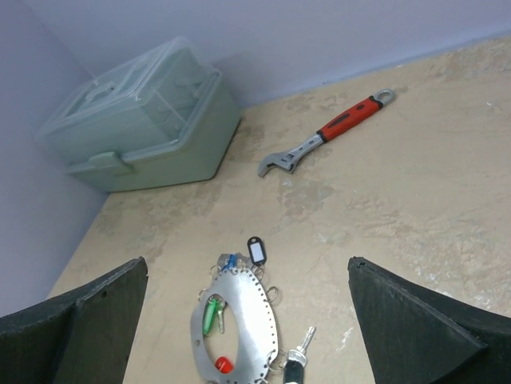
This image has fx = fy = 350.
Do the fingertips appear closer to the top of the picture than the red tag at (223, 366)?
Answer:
yes
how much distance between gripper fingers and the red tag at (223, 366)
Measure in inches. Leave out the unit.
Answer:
13
